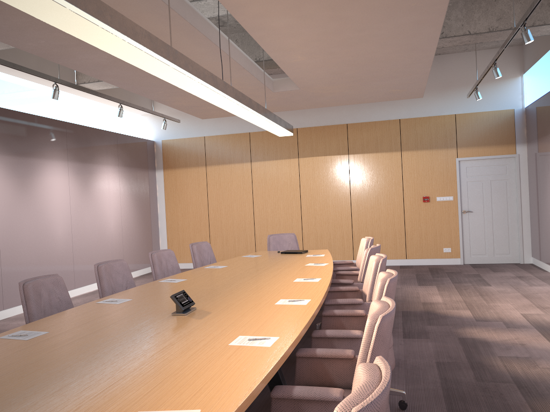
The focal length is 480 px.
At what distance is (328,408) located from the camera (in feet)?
7.02

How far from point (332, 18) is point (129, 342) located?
10.6 feet

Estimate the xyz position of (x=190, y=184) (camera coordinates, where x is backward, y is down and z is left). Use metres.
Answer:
(-11.05, -0.49, 1.96)

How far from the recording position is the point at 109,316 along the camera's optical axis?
3298mm

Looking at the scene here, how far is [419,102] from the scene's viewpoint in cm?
975

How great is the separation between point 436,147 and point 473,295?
385cm

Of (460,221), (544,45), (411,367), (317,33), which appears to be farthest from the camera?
(460,221)

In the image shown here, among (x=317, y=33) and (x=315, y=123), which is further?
(x=315, y=123)

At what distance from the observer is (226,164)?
10817mm

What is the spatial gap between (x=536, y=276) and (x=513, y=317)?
2.97 metres

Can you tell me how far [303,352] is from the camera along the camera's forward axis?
2.72 meters

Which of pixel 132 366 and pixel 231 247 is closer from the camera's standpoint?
pixel 132 366

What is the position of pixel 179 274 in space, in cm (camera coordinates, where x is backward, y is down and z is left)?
(-512, 74, 102)

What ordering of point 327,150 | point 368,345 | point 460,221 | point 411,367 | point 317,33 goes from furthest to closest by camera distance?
point 327,150 → point 460,221 → point 317,33 → point 411,367 → point 368,345

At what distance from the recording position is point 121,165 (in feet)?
32.3

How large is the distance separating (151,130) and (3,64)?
19.4ft

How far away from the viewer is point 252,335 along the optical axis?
2643mm

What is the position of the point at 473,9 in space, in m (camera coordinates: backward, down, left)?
(-6.91, -2.85, -2.88)

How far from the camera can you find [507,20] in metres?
6.80

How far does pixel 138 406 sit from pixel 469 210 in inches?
356

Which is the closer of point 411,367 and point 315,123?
point 411,367

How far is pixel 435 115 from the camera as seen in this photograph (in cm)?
969

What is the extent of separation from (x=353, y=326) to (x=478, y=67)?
25.3 feet
